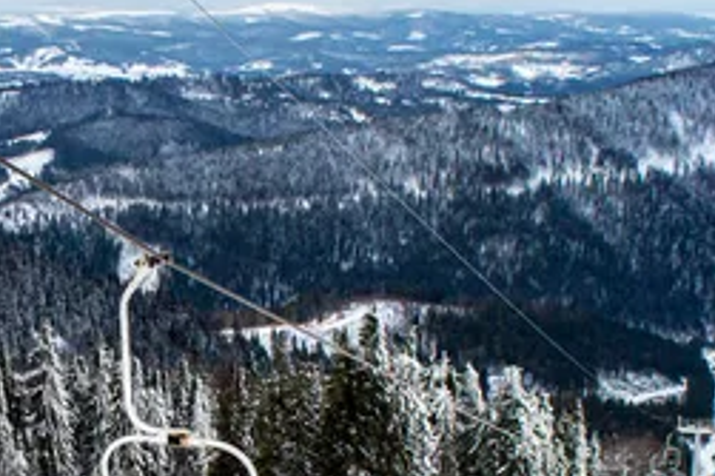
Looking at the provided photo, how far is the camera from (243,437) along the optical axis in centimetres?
6391

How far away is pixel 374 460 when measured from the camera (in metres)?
50.5

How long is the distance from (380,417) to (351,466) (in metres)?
2.58

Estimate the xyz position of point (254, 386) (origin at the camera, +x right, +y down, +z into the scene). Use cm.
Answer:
(-638, 924, 6839)

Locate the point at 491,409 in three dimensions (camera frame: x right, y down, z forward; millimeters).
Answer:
(7899, 10150, 65306)

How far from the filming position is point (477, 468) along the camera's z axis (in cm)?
6346

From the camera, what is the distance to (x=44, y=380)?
78816mm

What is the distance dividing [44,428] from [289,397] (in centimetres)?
2802

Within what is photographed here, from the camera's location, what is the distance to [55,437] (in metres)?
77.5

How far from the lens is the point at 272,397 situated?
2308 inches

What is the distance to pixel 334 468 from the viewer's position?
50.9 metres

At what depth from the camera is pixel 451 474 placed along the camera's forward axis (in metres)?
68.6

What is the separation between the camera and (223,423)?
220ft

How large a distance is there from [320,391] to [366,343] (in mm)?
6535

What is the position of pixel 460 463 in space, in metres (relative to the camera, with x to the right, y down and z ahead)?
(6.12, 13.50, 65.89)
